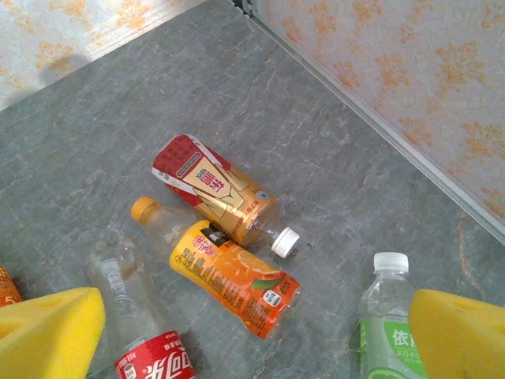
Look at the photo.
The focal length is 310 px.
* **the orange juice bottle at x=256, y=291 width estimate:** 5.7 centimetres
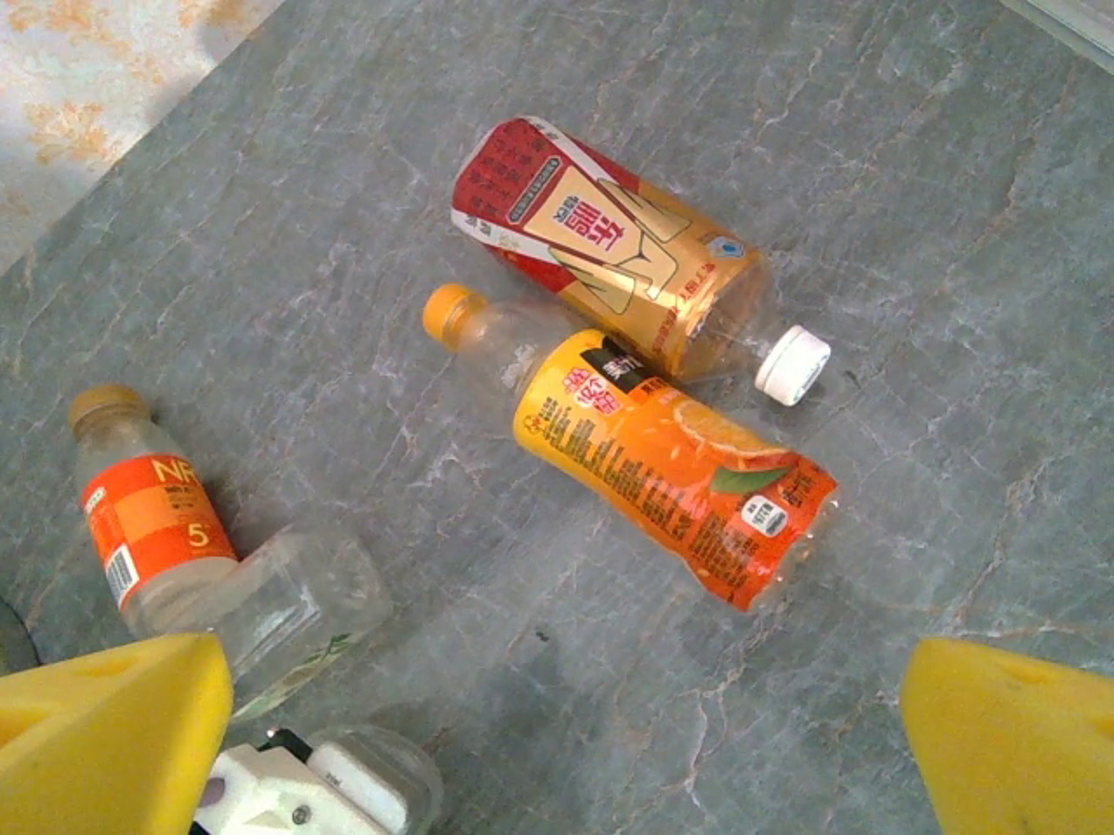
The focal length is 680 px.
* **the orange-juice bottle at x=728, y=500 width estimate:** 5.5 centimetres
